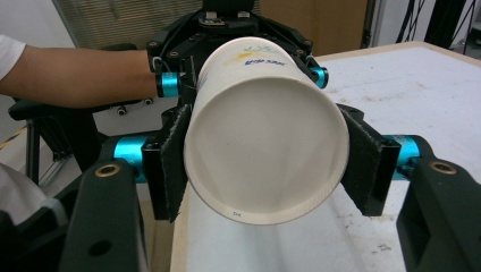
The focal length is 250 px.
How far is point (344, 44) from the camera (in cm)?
181.6
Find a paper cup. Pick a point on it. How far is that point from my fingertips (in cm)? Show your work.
Where the fingertips would meet: at (259, 150), depth ≈ 11.2 cm
Paper cup: at (266, 149), depth ≈ 8.1 cm
Forward = object depth - fingertip depth = 8.1 - 11.2 = -3.1 cm
Right of the fingertips ≈ 0.0 cm
Down from the fingertips ≈ -0.2 cm
Straight-line distance = sqrt(forward^2 + right^2 + down^2) = sqrt((-3.1)^2 + 0.0^2 + (-0.2)^2) = 3.1 cm
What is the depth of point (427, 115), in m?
0.334
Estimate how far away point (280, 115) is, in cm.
7.7
